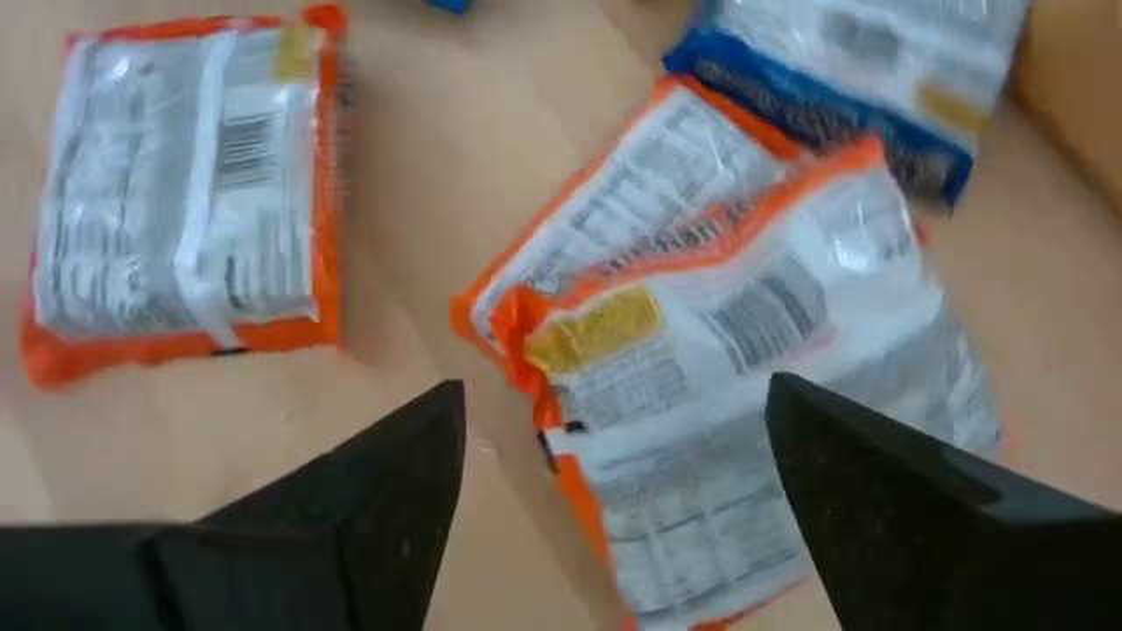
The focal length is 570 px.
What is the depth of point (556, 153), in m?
0.230
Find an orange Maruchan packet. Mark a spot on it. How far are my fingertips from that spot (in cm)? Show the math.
Where the fingertips would meet: at (618, 414), depth ~ 10.9 cm
Orange Maruchan packet: at (184, 262), depth ~ 19.1 cm
Forward = object depth - fingertip depth = 19.1 - 10.9 = 8.2 cm
Right of the fingertips ~ -13.8 cm
Down from the fingertips ~ -3.7 cm
Straight-line distance = sqrt(forward**2 + right**2 + down**2) = sqrt(8.2**2 + (-13.8)**2 + (-3.7)**2) = 16.5 cm
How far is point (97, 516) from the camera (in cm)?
19.9
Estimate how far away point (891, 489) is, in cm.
6.9
